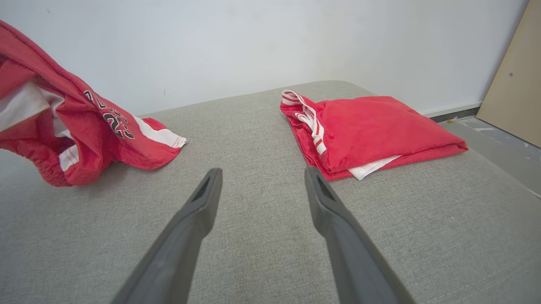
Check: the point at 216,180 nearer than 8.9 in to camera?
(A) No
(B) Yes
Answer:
B
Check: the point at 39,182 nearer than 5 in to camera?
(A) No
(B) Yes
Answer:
A
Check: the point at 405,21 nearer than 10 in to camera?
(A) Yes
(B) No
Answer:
B
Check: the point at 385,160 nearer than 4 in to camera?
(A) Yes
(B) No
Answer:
B
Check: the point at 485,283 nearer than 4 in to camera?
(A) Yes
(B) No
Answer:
B
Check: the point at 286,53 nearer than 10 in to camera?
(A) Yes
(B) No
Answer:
B
